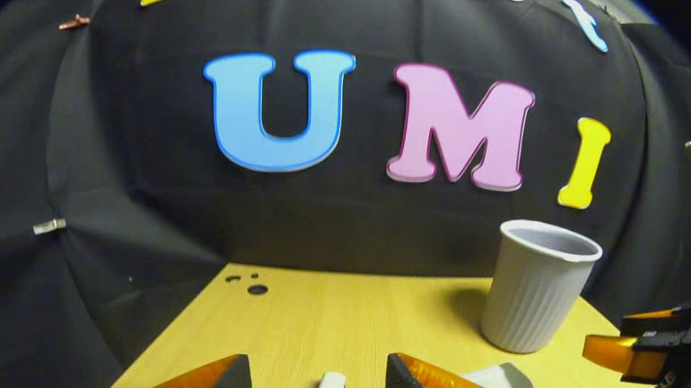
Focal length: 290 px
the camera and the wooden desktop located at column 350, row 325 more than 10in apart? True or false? True
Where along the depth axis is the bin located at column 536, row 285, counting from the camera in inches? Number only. 15.0
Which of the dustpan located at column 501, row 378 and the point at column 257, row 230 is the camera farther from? point at column 257, row 230
